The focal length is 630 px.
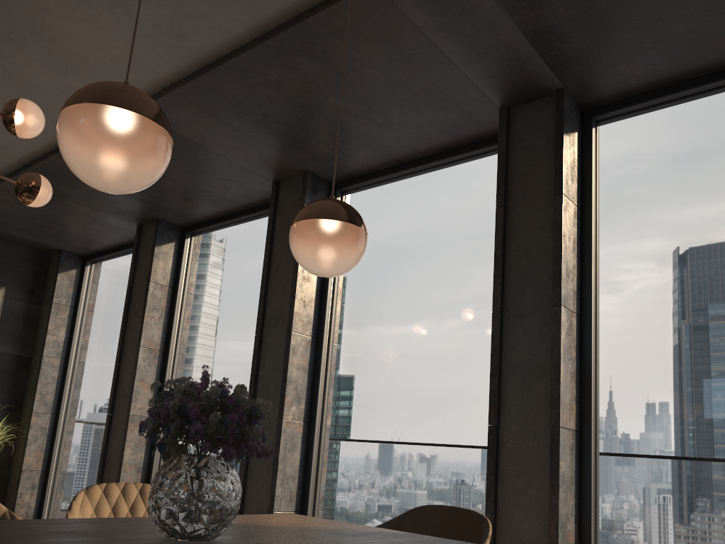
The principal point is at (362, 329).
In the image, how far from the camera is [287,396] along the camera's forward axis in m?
4.23

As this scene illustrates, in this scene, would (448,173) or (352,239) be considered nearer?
(352,239)

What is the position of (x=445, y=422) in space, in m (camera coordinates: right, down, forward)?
(0.50, 0.56, 3.73)

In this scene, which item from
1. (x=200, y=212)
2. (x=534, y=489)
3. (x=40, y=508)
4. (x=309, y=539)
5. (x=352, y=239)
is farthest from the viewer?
(x=40, y=508)

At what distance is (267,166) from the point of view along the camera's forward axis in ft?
14.9

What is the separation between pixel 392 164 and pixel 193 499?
340 cm

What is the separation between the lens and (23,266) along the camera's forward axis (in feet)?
22.8

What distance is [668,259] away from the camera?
311 centimetres

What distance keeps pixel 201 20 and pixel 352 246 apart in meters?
1.99

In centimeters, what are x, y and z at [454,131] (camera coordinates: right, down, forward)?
(57, -123, 387)

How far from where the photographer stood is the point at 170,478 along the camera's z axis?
1407mm

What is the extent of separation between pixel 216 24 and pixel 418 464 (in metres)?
2.66

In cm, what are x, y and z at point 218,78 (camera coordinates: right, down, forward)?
(-81, -141, 352)

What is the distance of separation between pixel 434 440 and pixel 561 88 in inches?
82.7

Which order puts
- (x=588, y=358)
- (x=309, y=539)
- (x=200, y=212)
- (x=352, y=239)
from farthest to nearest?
1. (x=200, y=212)
2. (x=588, y=358)
3. (x=352, y=239)
4. (x=309, y=539)

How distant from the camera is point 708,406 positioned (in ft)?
9.40

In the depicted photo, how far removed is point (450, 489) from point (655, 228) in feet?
5.89

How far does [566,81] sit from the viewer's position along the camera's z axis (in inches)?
130

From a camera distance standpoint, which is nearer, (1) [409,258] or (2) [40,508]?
(1) [409,258]

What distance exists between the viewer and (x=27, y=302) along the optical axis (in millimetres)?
6966

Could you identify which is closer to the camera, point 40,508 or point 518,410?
point 518,410

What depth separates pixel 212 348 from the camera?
5341 mm

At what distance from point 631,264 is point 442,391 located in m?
1.28
